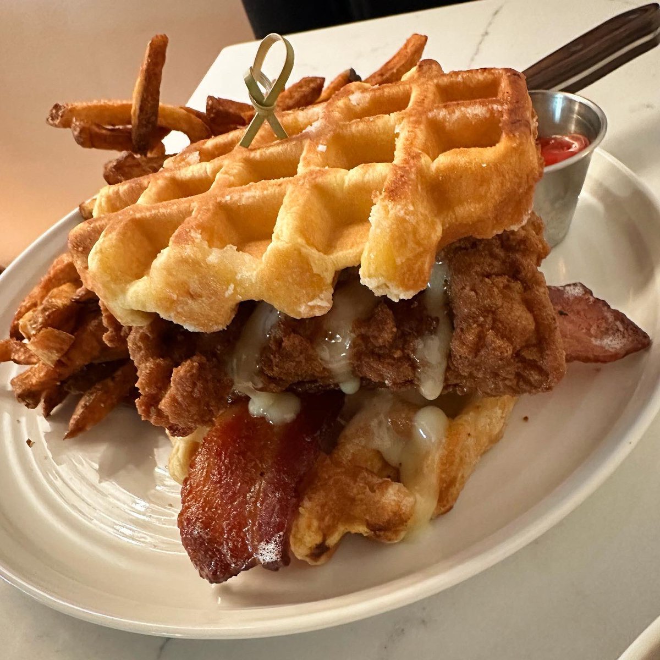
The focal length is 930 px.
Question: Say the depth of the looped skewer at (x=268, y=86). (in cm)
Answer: 28.4 centimetres

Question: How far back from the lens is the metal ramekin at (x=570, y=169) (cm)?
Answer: 34.1 centimetres

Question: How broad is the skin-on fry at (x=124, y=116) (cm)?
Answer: 0.9 centimetres

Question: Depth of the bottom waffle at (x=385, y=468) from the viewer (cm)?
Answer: 29.3 centimetres

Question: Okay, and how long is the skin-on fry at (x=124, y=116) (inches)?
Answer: 2.4 inches

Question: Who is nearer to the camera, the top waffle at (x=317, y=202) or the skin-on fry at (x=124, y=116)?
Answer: the top waffle

